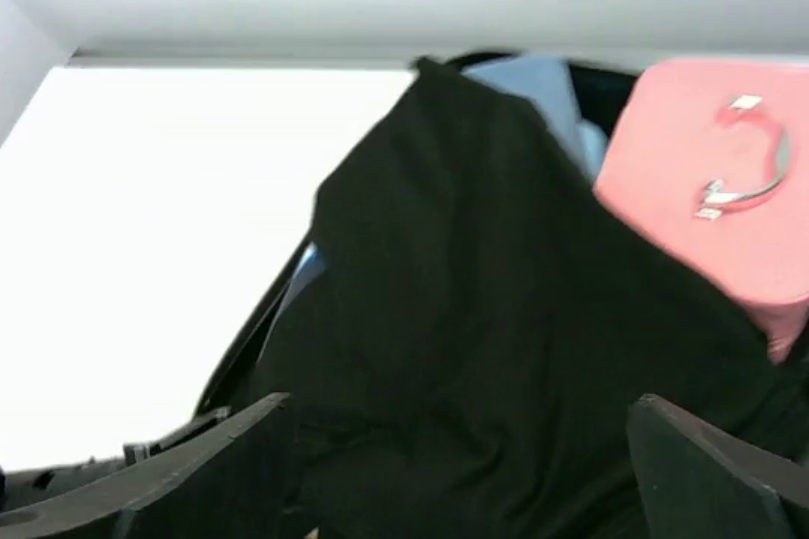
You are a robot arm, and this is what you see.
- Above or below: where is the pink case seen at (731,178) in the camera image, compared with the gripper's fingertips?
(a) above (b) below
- a
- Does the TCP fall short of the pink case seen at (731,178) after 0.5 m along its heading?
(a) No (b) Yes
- a
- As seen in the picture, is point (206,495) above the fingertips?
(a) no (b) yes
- a
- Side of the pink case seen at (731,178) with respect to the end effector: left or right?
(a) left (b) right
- b
